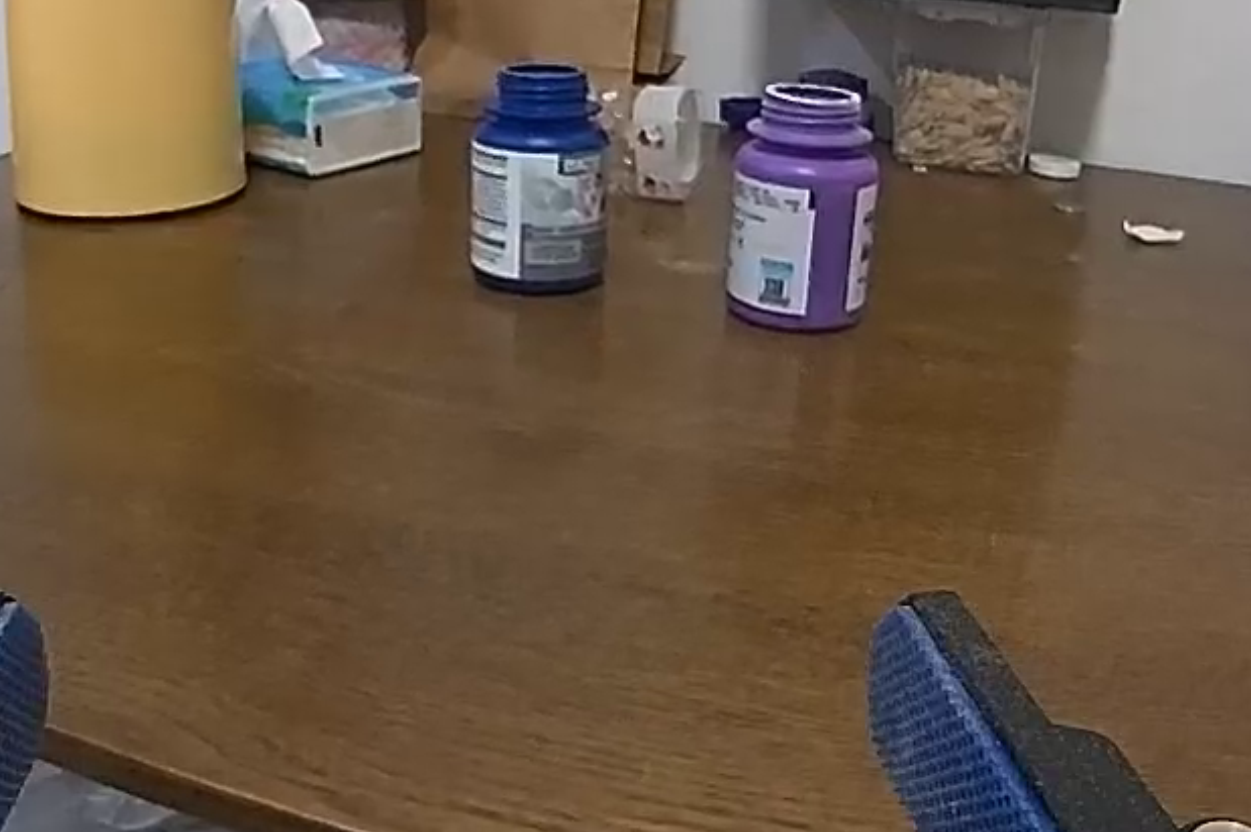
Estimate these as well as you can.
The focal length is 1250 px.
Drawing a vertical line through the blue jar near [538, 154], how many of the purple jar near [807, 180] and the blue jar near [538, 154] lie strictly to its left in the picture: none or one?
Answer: none
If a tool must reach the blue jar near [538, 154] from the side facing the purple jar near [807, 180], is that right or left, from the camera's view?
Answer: right
